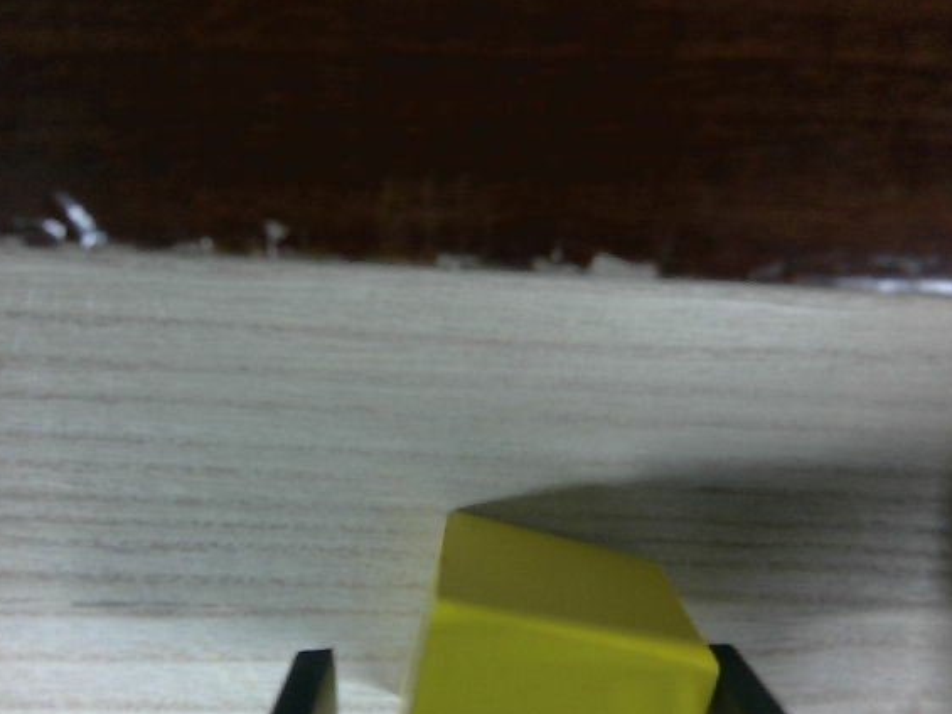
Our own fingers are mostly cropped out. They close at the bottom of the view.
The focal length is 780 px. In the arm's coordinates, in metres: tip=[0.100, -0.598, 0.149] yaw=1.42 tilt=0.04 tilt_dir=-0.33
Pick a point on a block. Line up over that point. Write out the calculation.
Block: at (556, 674)
Going straight down, the gripper lands at: (511, 679)
Gap right in the picture ≈ 0.006 m
Gap up in the picture ≈ 0.016 m
Picture right, in the arm's axes = (cos(yaw), sin(yaw)) = (cos(1.42), sin(1.42)) = (0.150, 0.989)
Picture up, in the arm's axes = (-sin(yaw), cos(yaw)) = (-0.989, 0.150)
Move = gap right · picture right + gap up · picture up = 0.006 · (0.150, 0.989) + 0.016 · (-0.989, 0.150) = (-0.015, 0.008) m
Target = tip + move = (0.100, -0.598) + (-0.015, 0.008) = (0.085, -0.590) m
Distance to move = √((-0.015)² + 0.008²) = 0.017 m
Lined up to begin with (within 0.02 m)? 0.017 < 0.02, so yes
